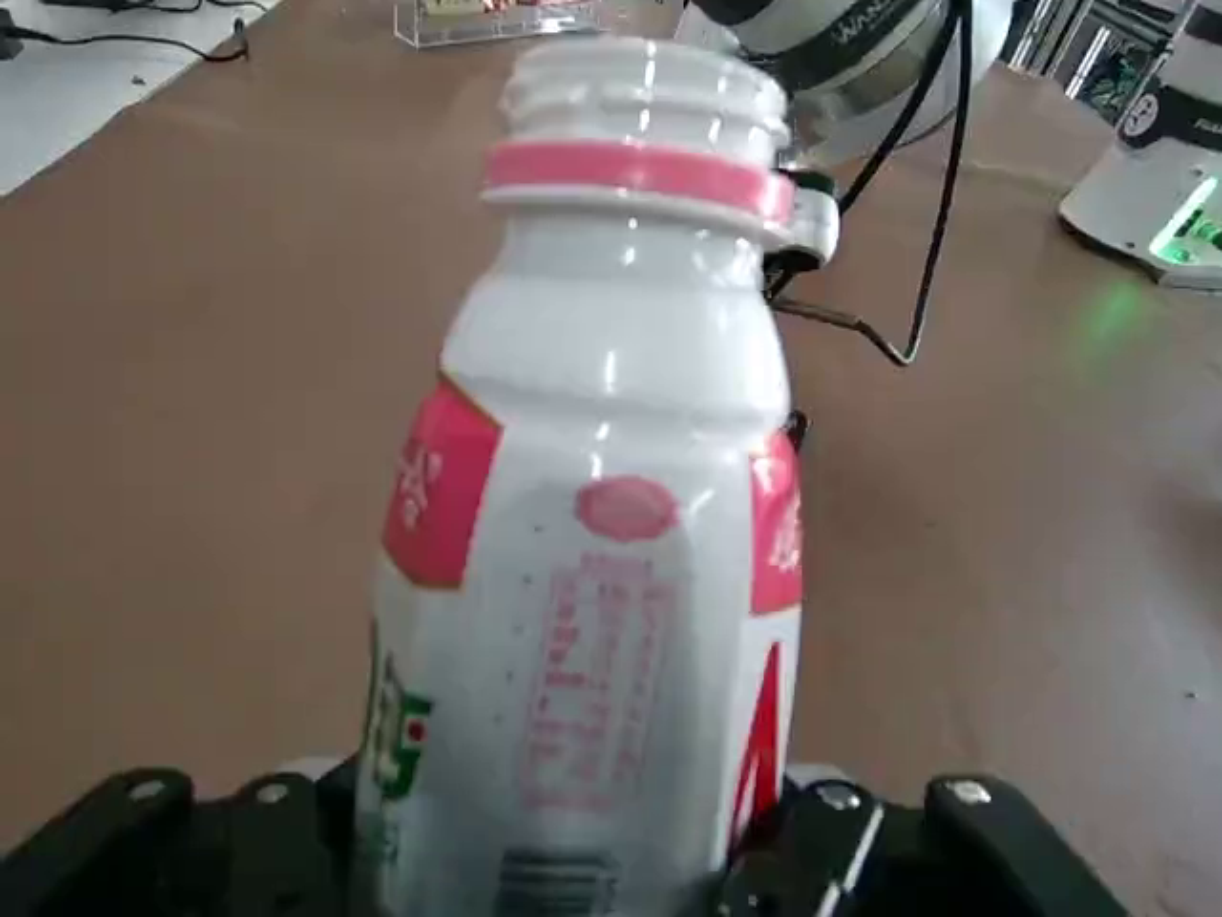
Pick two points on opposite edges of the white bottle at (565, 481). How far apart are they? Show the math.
Real span ≈ 5.0 cm
Edge pixels: (402, 467), (796, 502)
Span in pixels = sqrt((796 - 402)^2 + (502 - 467)^2) = 396 px
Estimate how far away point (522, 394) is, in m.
0.09
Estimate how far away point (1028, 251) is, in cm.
73.3
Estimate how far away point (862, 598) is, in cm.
38.3
